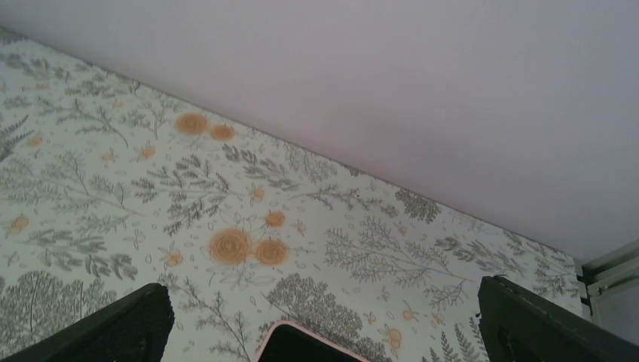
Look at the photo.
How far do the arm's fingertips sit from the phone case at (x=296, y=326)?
8.3 inches
